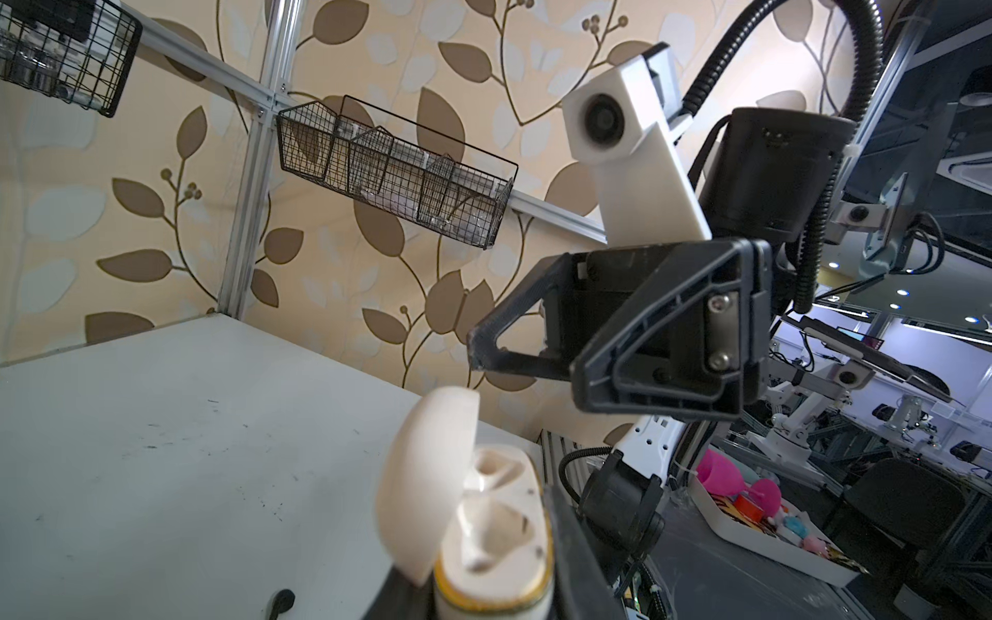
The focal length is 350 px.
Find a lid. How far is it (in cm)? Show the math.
Location: (429, 461)
Edge pixels: (383, 471), (463, 492)
Apparent span = √((463 − 383)² + (492 − 471)²) = 83 px
Actual span ≈ 1.7 cm
Depth = focal length × actual span / apparent span = 350 × 1.7 / 83 = 7.2 cm
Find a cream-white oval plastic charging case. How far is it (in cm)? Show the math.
Location: (460, 507)
Edge pixels: (376, 503), (542, 503)
Apparent span = 542 − 376 = 166 px
Actual span ≈ 3.4 cm
Depth = focal length × actual span / apparent span = 350 × 3.4 / 166 = 7.2 cm
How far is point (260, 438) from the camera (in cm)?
45.7
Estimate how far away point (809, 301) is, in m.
0.221
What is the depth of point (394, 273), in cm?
73.6
